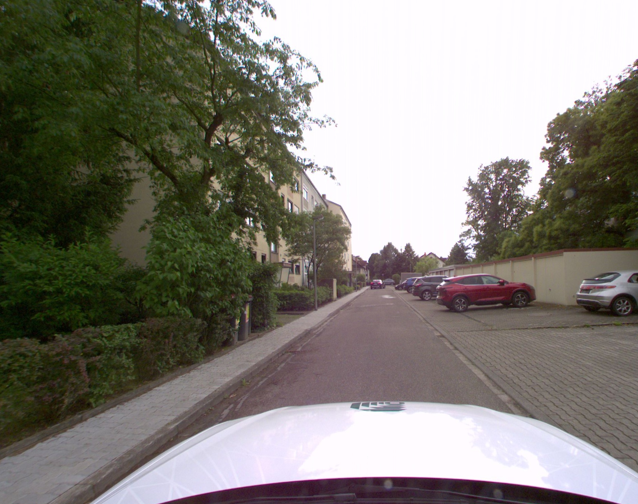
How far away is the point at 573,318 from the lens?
9.17m

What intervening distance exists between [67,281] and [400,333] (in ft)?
22.6

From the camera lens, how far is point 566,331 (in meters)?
7.47

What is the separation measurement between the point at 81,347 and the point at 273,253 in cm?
2297

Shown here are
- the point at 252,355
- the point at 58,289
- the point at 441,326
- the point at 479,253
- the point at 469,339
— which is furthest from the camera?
the point at 479,253

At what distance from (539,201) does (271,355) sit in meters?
28.1

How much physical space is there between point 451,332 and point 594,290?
5760 mm

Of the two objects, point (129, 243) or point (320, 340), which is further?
point (129, 243)

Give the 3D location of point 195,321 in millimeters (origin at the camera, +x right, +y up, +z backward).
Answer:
(-2014, -1163, -5899)

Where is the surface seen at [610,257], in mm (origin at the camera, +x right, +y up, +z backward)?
(12140, -164, -12005)

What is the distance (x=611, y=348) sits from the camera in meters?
5.63

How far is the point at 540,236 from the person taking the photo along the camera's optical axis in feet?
65.9

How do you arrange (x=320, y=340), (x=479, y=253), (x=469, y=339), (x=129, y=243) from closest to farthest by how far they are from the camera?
1. (x=469, y=339)
2. (x=320, y=340)
3. (x=129, y=243)
4. (x=479, y=253)

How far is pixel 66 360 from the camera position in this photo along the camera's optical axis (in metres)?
3.75

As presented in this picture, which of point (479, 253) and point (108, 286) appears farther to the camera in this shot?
point (479, 253)

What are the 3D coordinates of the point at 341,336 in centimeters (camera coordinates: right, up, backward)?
(64, -222, -865)

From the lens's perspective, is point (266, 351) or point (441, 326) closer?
point (266, 351)

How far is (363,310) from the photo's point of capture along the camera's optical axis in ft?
52.2

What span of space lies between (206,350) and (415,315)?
871cm

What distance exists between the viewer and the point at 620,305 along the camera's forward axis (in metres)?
9.06

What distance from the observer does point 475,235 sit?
57.1 m

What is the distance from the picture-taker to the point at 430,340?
7.46m

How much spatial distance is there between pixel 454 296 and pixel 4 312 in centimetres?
1353
